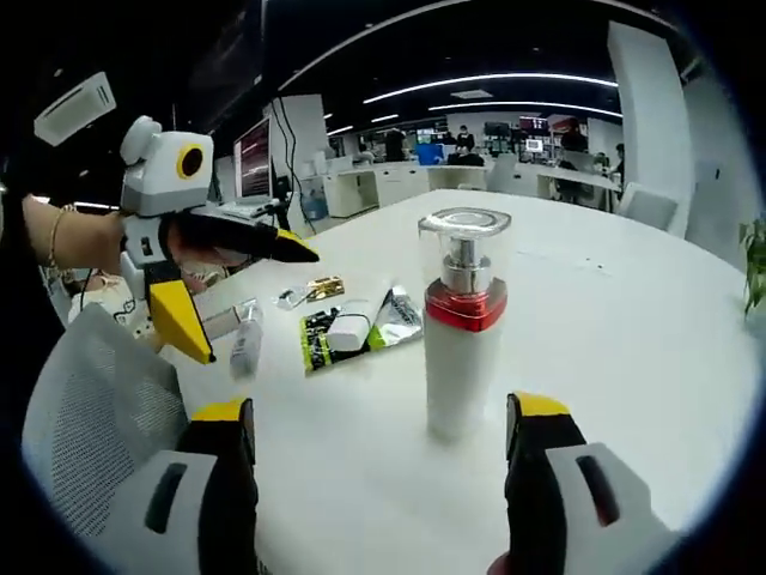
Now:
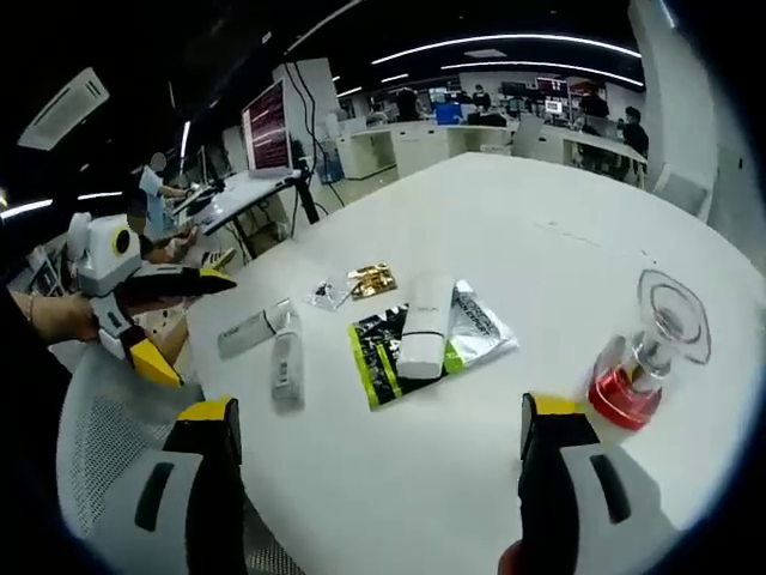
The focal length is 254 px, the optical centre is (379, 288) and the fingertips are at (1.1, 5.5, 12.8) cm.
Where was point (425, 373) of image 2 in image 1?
[348, 345]
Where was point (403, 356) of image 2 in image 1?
[332, 330]
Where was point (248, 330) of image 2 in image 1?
[220, 318]
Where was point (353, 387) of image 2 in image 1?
[296, 361]
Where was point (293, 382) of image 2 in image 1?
[249, 356]
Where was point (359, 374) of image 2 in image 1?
[302, 352]
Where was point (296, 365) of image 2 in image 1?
[253, 344]
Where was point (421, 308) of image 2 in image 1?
[355, 300]
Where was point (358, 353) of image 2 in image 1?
[304, 338]
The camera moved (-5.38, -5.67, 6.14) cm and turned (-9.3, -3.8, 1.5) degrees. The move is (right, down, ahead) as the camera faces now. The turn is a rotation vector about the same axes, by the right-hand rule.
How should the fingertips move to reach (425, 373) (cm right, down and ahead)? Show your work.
Same point in image 1: (348, 345)
Lens distortion: small
With the camera's turn undone = (348, 345) rotated by (9.3, 3.8, -1.5) degrees = (366, 303)
Parallax in y = 303 − 373 = -70 px
Pixels from centre = 303 − 288 = 15 px
Depth = (focal length × move down − pixels from centre × move ahead) ÷ parallax = (254 × (-5.67) − 15 × 6.14) ÷ (-70) = (-1440.18 − 92.1) ÷ (-70) = -1532.28 ÷ (-70) = 21.9 cm
Right of the camera ≈ 4.2 cm
Down from the camera ≈ 7.7 cm
From the fingertips = (right, down, depth) − fingertips = (4.2, 7.7, 21.9) − (1.1, 5.5, 12.8) = (3.1, 2.2, 9.1) cm
Is that point where the fingertips would close? no
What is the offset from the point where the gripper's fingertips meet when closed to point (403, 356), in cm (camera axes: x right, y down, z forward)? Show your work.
Same point in image 1: (332, 330)
Lens distortion: small
With the camera's turn undone = (332, 330) rotated by (9.3, 3.8, -1.5) degrees = (350, 289)
Parallax in y = 289 − 356 = -67 px
Pixels from centre = 289 − 288 = 1 px
Depth = (focal length × move down − pixels from centre × move ahead) ÷ parallax = (254 × (-5.67) − 1 × 6.14) ÷ (-67) = (-1440.18 − 6.14) ÷ (-67) = -1446.32 ÷ (-67) = 21.6 cm
Right of the camera = (x − centre x) × depth ÷ focal length = (403 − 379) × 21.6 ÷ 254 = 2.0 cm
Down from the camera = (y − centre y) × depth ÷ focal length = (356 − 288) × 21.6 ÷ 254 = 5.8 cm
From the fingertips = (right, down, depth) − fingertips = (2.0, 5.8, 21.6) − (1.1, 5.5, 12.8) = (0.9, 0.3, 8.8) cm
Is that point where the fingertips would close? no
